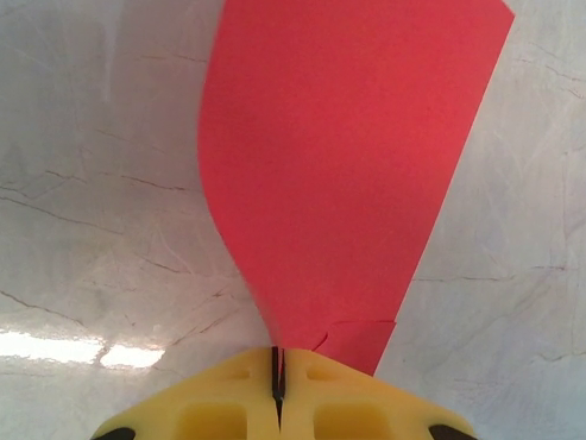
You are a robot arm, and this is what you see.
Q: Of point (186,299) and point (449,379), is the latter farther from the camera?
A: yes
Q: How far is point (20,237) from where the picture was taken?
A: about 0.112 m
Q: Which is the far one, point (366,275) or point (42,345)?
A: point (366,275)
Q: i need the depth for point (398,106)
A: about 0.153 m
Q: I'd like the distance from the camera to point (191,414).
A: about 0.070 m
